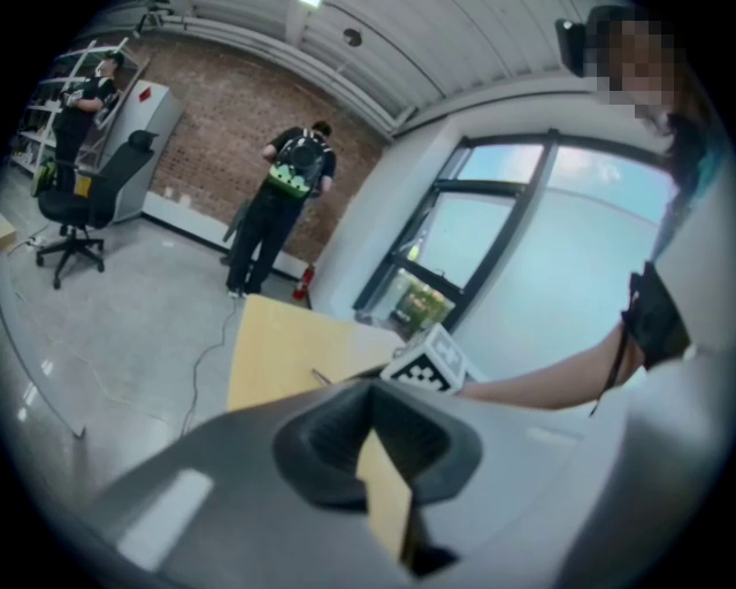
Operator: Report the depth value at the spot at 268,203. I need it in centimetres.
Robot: Its depth is about 114.4 centimetres.
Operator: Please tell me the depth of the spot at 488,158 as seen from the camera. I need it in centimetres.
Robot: Approximately 120.3 centimetres.
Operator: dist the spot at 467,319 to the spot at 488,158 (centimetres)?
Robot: Roughly 156.1 centimetres in a straight line.
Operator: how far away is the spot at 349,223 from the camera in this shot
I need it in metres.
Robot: 2.065 metres.
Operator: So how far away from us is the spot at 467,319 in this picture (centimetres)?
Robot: I'd estimate 94.9 centimetres.
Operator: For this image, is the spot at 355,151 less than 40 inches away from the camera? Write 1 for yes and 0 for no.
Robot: 0
